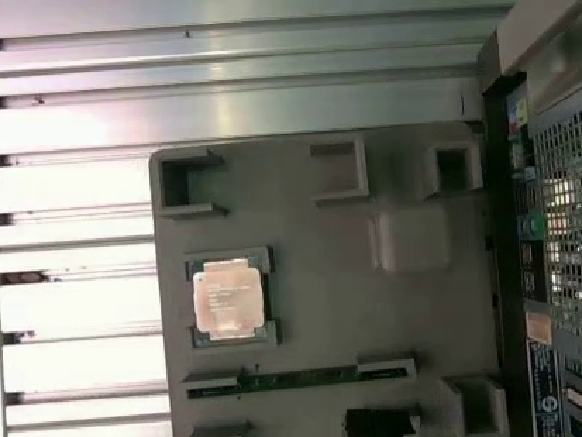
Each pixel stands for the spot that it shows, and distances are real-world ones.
1. Now find how far pixel (296,244) is from pixel (571,291).
0.170 m
2. Now find how far pixel (551,243) is from pixel (26,176).
0.338 m
3. Now find how far pixel (41,174) is from pixel (126,130).
0.064 m
4. Which has the larger depth value, pixel (296,244) or pixel (551,243)?
Pixel (296,244)
